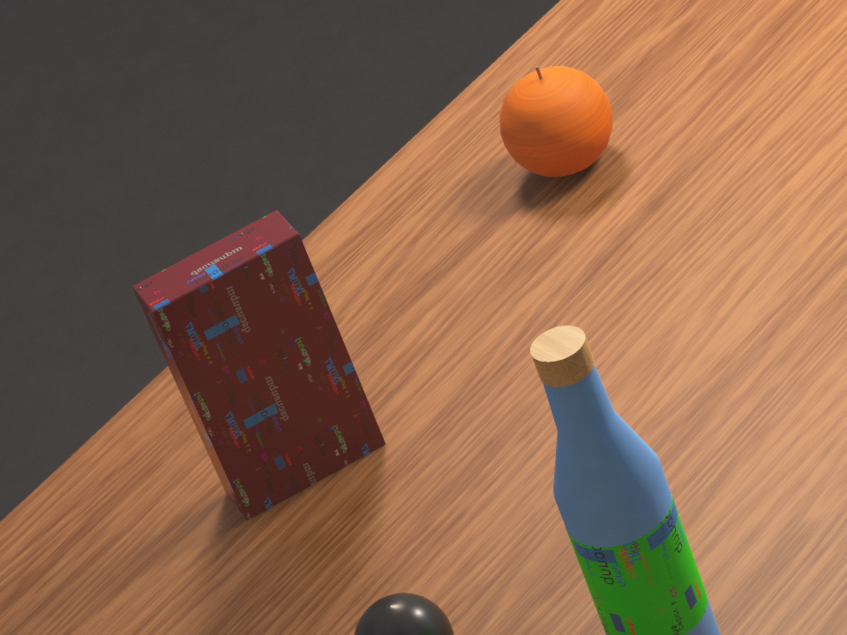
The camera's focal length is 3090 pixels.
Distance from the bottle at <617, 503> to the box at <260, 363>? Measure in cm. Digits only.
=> 36
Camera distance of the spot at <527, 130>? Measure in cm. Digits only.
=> 214
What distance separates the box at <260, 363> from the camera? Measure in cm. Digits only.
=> 192
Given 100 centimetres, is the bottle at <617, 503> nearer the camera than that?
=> No.
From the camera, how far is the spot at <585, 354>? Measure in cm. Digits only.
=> 160
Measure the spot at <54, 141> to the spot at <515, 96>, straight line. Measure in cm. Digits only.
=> 210
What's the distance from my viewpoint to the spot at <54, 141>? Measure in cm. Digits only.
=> 417
